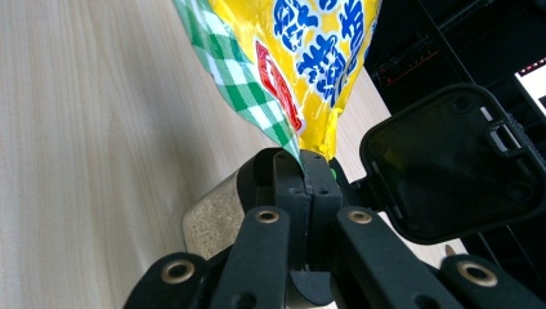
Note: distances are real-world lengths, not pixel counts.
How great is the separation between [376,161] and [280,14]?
102mm

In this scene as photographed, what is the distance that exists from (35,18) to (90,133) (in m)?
0.087

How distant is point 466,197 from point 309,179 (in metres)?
0.104

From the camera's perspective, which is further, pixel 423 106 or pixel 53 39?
pixel 53 39

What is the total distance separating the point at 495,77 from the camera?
156.9cm

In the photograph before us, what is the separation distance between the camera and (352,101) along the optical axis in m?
0.466

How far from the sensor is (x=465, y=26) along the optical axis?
1.835m

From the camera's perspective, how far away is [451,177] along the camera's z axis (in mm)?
147

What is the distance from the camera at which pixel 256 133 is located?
0.877ft

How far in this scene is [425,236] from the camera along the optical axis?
0.504 feet

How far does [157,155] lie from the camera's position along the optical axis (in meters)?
0.189

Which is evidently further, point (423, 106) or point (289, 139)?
point (423, 106)

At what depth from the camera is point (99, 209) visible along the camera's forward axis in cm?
15.1

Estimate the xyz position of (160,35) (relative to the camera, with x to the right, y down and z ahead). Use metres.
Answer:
(-0.099, -0.105, 0.245)

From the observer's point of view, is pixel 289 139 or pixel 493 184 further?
pixel 493 184

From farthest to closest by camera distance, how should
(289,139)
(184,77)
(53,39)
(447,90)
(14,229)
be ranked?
(184,77) → (53,39) → (447,90) → (14,229) → (289,139)

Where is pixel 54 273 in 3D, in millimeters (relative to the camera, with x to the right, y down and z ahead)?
(-100, 55, 127)

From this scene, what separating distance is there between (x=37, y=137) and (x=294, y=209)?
150mm

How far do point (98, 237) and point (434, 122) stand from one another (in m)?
0.189

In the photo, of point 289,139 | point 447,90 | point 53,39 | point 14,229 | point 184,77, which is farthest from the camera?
point 184,77

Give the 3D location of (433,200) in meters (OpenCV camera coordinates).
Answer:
(0.088, 0.025, 0.152)

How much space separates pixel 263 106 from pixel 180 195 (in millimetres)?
121

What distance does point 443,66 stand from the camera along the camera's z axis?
69.05 inches
